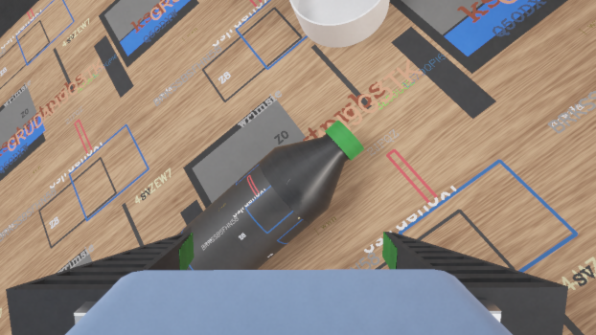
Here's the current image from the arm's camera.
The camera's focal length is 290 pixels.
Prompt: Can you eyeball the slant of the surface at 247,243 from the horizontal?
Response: 33°

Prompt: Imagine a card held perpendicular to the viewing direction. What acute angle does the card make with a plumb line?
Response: 73°

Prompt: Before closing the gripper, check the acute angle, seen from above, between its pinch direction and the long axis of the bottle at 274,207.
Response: 39°

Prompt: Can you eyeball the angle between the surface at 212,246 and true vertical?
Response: 85°

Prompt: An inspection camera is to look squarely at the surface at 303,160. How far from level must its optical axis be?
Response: 60°

